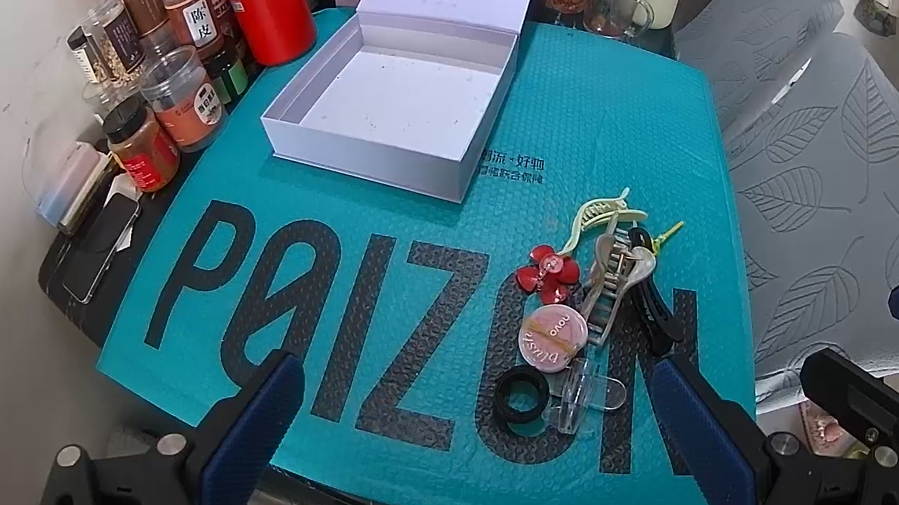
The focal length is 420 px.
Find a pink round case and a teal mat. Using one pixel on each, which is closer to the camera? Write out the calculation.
Pink round case: at (552, 337), depth ~ 31.7 cm
Teal mat: at (352, 247), depth ~ 37.5 cm
Comparison: 31.7 < 37.5
Closer: pink round case
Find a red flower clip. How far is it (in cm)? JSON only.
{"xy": [547, 273], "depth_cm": 34.0}
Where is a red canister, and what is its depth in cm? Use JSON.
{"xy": [271, 6], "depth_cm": 45.0}
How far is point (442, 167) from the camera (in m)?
0.369
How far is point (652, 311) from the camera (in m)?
0.325
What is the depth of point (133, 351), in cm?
30.3
